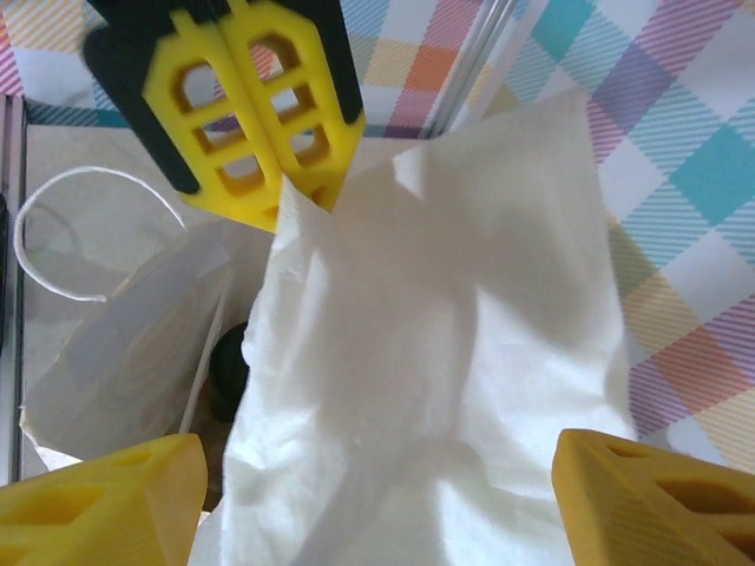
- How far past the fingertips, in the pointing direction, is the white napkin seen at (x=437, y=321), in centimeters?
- The fingertips would come level with the white napkin seen at (x=437, y=321) after a forward move of 4.6 cm.
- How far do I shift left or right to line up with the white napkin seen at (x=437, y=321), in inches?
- To be in line with the white napkin seen at (x=437, y=321), the fingertips should slide 0.7 in right.
